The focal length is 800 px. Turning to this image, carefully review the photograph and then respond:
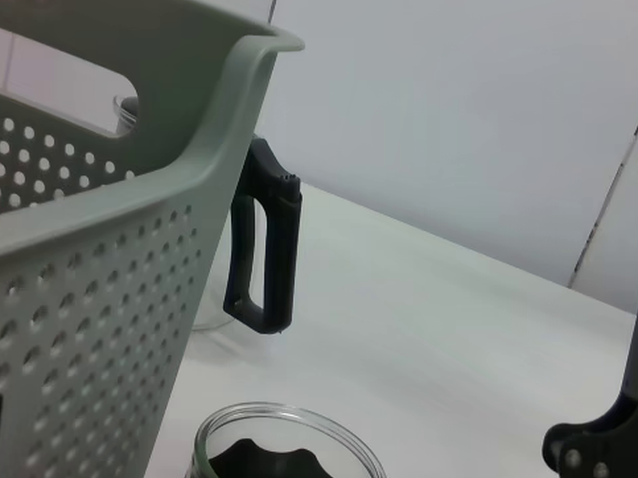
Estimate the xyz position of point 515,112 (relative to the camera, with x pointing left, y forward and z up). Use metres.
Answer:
(-0.200, 0.819, 0.128)

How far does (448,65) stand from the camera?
2.716 ft

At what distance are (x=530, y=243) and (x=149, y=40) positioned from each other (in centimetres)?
61.2

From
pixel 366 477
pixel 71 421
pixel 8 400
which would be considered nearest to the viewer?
pixel 8 400

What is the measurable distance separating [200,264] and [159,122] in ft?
0.257

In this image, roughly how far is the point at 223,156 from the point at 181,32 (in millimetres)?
98

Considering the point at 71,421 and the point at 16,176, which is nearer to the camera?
the point at 71,421

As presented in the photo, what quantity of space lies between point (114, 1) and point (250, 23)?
6.1 centimetres

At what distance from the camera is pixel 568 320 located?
0.721m

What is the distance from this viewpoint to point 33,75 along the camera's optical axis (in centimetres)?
55.6

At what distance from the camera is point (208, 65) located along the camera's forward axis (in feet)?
1.011

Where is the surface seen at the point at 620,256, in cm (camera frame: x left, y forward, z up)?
(-30.6, 82.3, -1.8)

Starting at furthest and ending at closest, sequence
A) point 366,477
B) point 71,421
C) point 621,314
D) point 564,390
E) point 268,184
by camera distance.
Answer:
point 621,314 > point 564,390 > point 268,184 > point 366,477 > point 71,421

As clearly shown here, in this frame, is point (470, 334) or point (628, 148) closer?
point (470, 334)

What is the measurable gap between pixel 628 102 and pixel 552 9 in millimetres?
115

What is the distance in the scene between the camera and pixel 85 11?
0.322 metres

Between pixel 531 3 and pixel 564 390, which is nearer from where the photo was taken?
pixel 564 390

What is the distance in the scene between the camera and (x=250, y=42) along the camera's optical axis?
0.233m

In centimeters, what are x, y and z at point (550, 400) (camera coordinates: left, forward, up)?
(-15.6, 54.5, -10.9)

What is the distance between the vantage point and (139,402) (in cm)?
26.5

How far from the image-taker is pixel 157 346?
10.34 inches

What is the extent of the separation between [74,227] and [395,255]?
59.7cm

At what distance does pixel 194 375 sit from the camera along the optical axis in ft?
1.431
